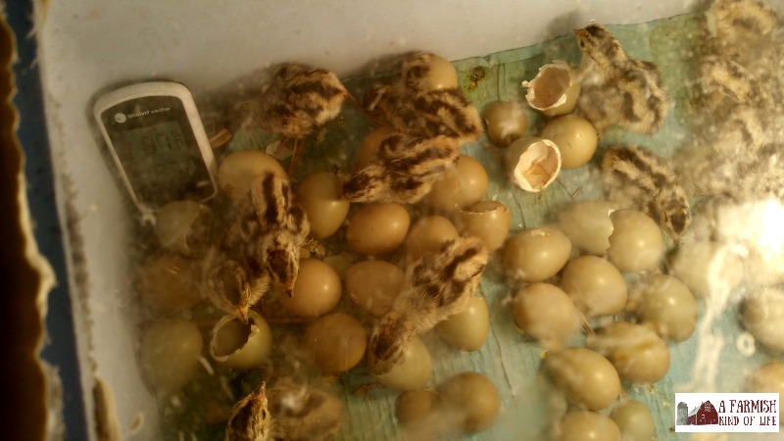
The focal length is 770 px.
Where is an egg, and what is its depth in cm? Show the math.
Pixel: (322, 203)
Edges: (317, 171), (328, 236)
Size in the image = √((328 - 317)² + (236 - 171)²) = 66 px
Actual size ≈ 3.6 cm
Depth = focal length × actual size / size in the image = 770 × 3.6 / 66 = 42.0 cm
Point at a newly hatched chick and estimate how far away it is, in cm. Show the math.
Pixel: (258, 248)
Edges: (226, 311), (289, 185)
Size in the image = √((289 - 226)² + (311 - 185)²) = 141 px
Actual size ≈ 7.2 cm
Depth = focal length × actual size / size in the image = 770 × 7.2 / 141 = 39.3 cm
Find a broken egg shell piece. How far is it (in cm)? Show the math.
Pixel: (241, 341)
Edges: (210, 348), (271, 335)
Size in the image = √((271 - 210)² + (348 - 335)²) = 62 px
Actual size ≈ 3.3 cm
Depth = focal length × actual size / size in the image = 770 × 3.3 / 62 = 41.0 cm
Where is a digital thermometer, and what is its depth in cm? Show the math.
Pixel: (158, 143)
Edges: (122, 87), (194, 200)
Size in the image = √((194 - 122)² + (200 - 87)²) = 134 px
Actual size ≈ 7.1 cm
Depth = focal length × actual size / size in the image = 770 × 7.1 / 134 = 40.8 cm
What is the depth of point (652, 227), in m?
0.447
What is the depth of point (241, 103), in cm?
44.6
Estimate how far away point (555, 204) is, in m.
0.468
